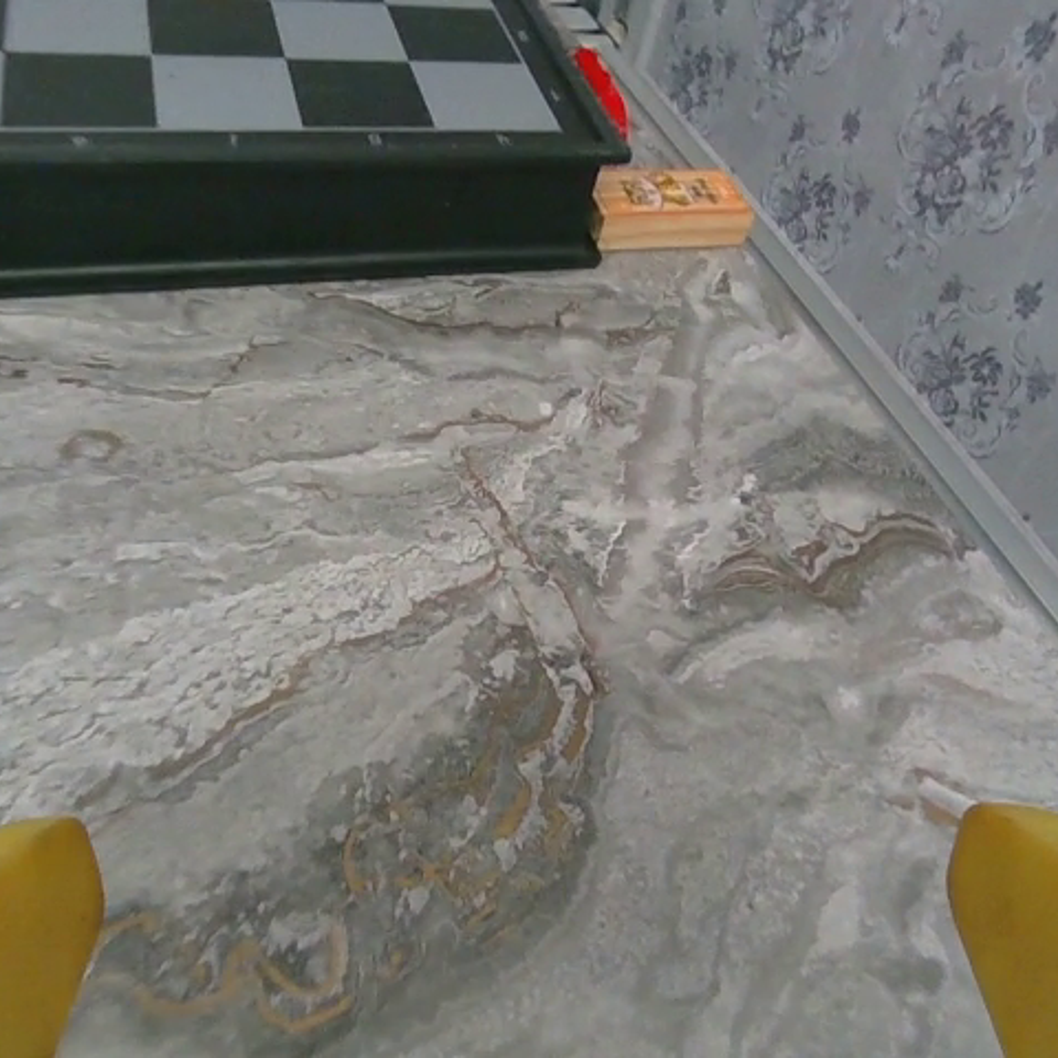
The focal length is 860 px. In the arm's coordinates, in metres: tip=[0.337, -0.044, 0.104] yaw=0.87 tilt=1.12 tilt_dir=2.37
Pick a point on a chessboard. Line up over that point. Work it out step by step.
Chessboard: at (186, 131)
Where the gripper would land: (459, 1004)
Offset right in the image ≈ -0.087 m
Offset up in the image ≈ 0.208 m
Image right, in the arm's axes = (cos(yaw), sin(yaw)) = (cos(0.87), sin(0.87)) = (0.645, 0.764)
Image up, in the arm's axes = (-sin(yaw), cos(yaw)) = (-0.764, 0.645)
Move = offset right × image right + offset up × image up = -0.087 × (0.645, 0.764) + 0.208 × (-0.764, 0.645) = (-0.215, 0.068) m
New position = tip + move = (0.337, -0.044) + (-0.215, 0.068) = (0.122, 0.024) m
Distance to move = √((-0.215)² + 0.068²) = 0.225 m
Lined up to begin with (within 0.02 m)? 0.225 ≥ 0.02, so no
